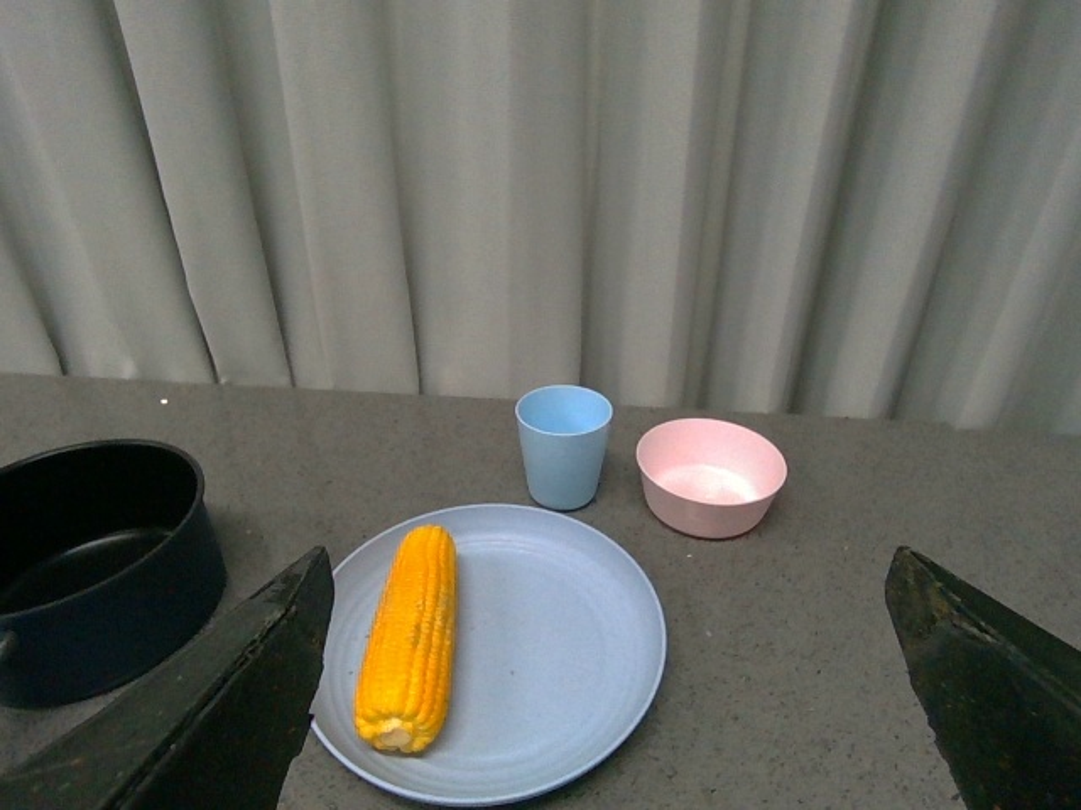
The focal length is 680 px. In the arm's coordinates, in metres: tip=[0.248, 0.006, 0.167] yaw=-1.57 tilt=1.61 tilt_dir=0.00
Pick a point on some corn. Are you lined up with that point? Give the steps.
Corn: pixel (402, 684)
Going straight down, the gripper lands: below the image
Gap right in the image ≈ -0.086 m
Gap up in the image ≈ 0.171 m
Image right, in the arm's axes = (cos(yaw), sin(yaw)) = (cos(-1.57), sin(-1.57)) = (0.001, -1.000)
Image up, in the arm's axes = (-sin(yaw), cos(yaw)) = (1.000, 0.001)
Move = gap right * image right + gap up * image up = -0.086 * (0.001, -1.000) + 0.171 * (1.000, 0.001) = (0.171, 0.086) m
Target = tip + move = (0.248, 0.006) + (0.171, 0.086) = (0.419, 0.092) m
Length of the move = sqrt(0.171^2 + 0.086^2) = 0.191 m
Lined up (within 0.02 m)? 0.191 >= 0.02, so no
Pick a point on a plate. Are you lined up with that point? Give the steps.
Plate: pixel (561, 616)
Going straight down, the gripper lands: below the image
Gap right in the image ≈ 0.000 m
Gap up in the image ≈ 0.260 m
Image right, in the arm's axes = (cos(yaw), sin(yaw)) = (cos(-1.57), sin(-1.57)) = (0.001, -1.000)
Image up, in the arm's axes = (-sin(yaw), cos(yaw)) = (1.000, 0.001)
Move = gap right * image right + gap up * image up = 0.000 * (0.001, -1.000) + 0.260 * (1.000, 0.001) = (0.260, 0.000) m
Target = tip + move = (0.248, 0.006) + (0.260, 0.000) = (0.508, 0.006) m
Length of the move = sqrt(0.260^2 + 0.000^2) = 0.260 m
Lined up (within 0.02 m)? 0.260 >= 0.02, so no
